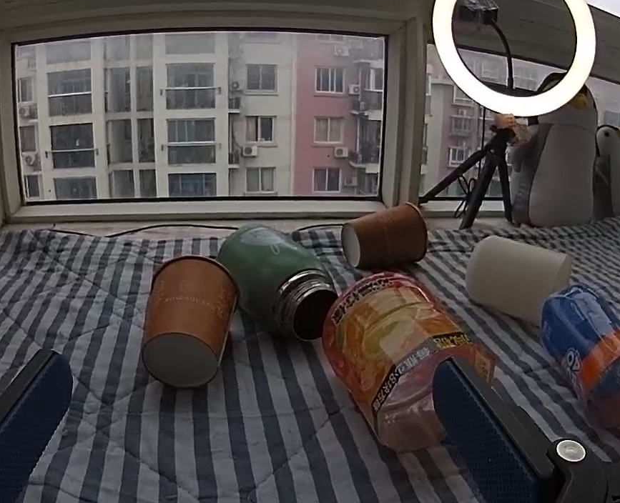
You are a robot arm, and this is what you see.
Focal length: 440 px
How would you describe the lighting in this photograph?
Muted daylight enters through the windows, and a ring light glows brightly at the upper right.
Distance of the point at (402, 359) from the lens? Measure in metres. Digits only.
0.230
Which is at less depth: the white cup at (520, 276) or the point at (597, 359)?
point at (597, 359)
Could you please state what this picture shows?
The picture shows paper cups, a green flask and other containers lying on a striped cloth beside windows that overlook apartment buildings, with a lit ring light and plush penguins nearby.
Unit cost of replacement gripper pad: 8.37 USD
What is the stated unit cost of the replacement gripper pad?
8.37 USD
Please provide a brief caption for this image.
Assorted containers on striped fabric
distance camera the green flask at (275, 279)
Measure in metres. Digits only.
0.350
